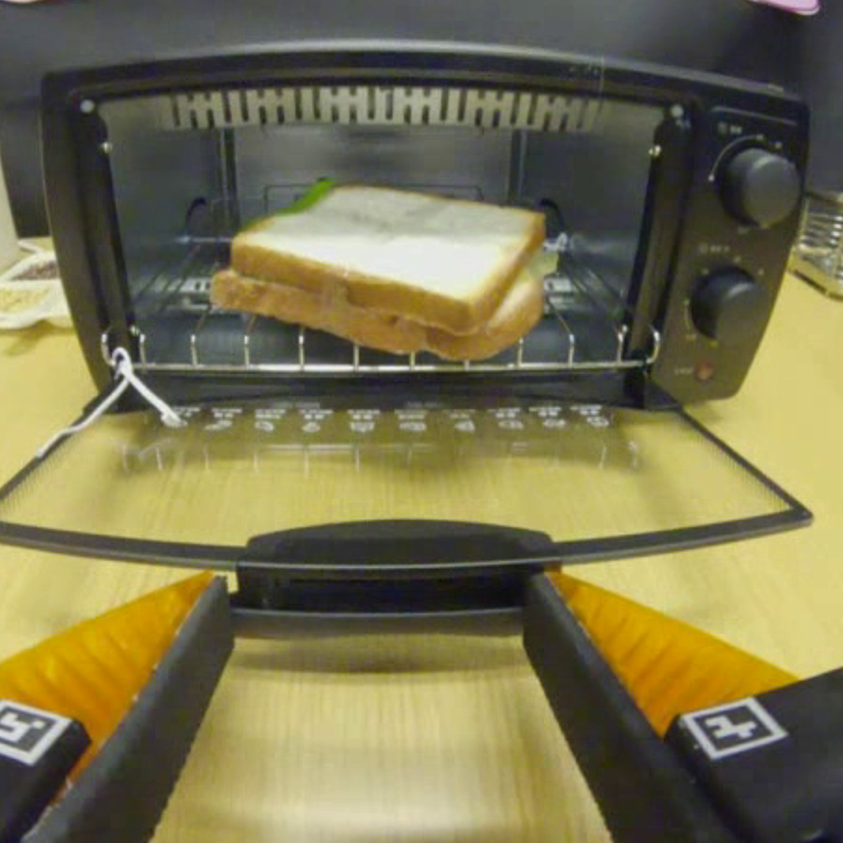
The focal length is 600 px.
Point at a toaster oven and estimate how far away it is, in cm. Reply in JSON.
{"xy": [535, 458], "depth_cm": 27.2}
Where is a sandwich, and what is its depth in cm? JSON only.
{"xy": [402, 271], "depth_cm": 24.7}
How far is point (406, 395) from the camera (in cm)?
30.3
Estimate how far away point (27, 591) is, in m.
0.176
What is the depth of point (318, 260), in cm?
25.6
